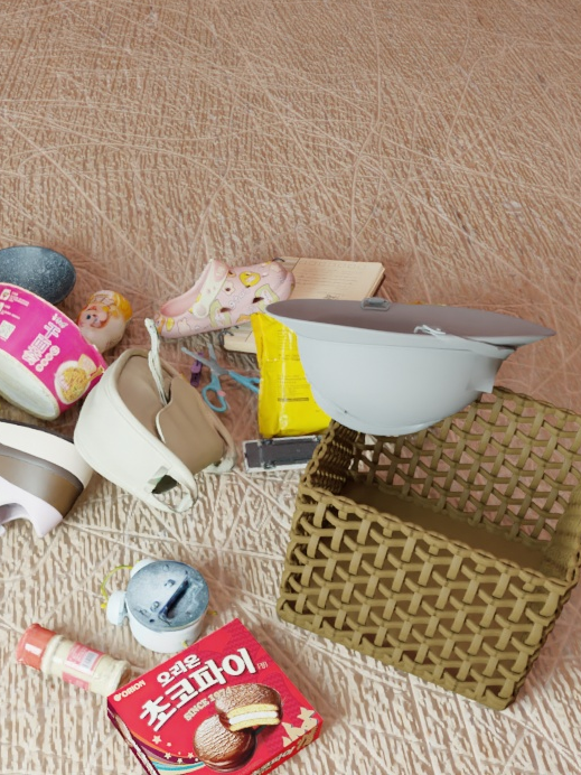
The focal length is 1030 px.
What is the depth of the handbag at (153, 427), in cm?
112.4
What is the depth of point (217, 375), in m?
1.28
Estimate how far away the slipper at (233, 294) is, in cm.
133.5
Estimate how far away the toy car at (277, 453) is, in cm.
120.5
